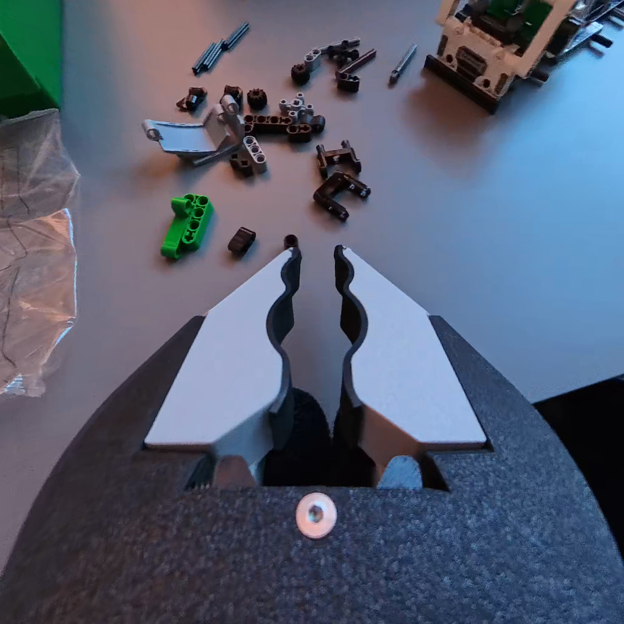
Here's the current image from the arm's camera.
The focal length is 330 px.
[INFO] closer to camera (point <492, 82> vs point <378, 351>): point <378, 351>
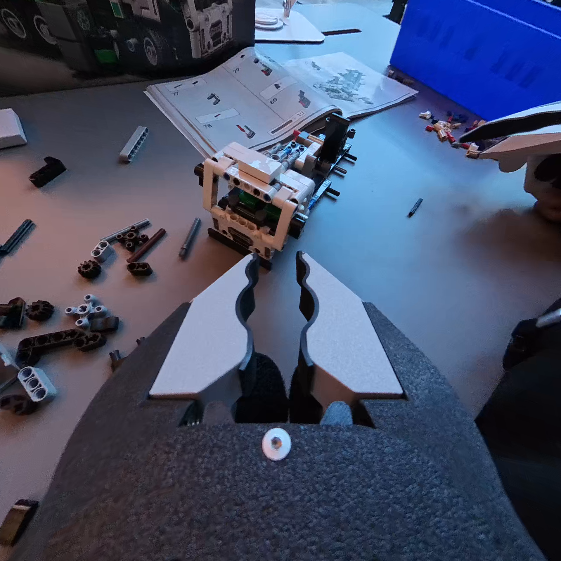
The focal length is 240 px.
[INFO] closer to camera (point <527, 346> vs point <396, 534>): point <396, 534>
